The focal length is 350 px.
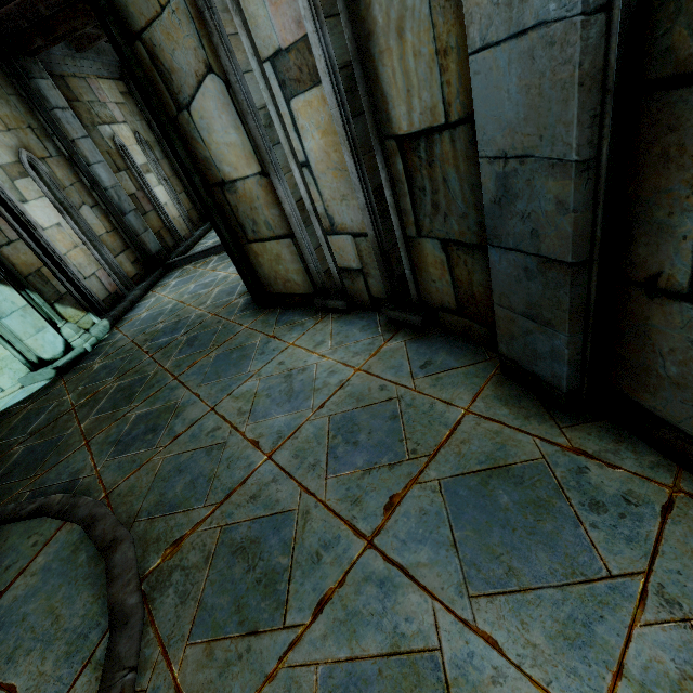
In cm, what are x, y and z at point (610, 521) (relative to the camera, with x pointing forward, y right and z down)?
(144, 109, 73)

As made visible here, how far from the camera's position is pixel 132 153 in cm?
800

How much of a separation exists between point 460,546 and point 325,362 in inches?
69.8

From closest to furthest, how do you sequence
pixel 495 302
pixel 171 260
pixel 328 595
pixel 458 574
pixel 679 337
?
1. pixel 679 337
2. pixel 458 574
3. pixel 328 595
4. pixel 495 302
5. pixel 171 260

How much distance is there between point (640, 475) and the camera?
1532 millimetres

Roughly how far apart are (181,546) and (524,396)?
7.20 ft

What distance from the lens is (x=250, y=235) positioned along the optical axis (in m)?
3.68

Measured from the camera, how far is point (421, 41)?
5.32ft

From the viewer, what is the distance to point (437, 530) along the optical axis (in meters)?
1.63

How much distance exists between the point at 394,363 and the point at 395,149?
1.45 meters

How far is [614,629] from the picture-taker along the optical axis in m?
1.19

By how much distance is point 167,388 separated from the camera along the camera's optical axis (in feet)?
11.6

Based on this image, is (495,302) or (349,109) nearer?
(495,302)

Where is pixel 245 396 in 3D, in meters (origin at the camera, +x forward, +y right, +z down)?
(2.98, -0.87, 0.43)

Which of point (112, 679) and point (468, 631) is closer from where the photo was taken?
point (468, 631)

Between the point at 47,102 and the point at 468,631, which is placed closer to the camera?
the point at 468,631

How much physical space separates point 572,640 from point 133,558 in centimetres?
221

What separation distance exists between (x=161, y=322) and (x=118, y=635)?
4232 mm

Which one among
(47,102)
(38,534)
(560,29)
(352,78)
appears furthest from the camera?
(47,102)

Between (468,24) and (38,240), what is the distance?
6.47 meters

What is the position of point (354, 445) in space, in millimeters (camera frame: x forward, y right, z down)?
(2182, 51, 624)

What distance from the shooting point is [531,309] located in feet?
5.60

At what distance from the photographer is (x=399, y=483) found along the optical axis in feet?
6.17
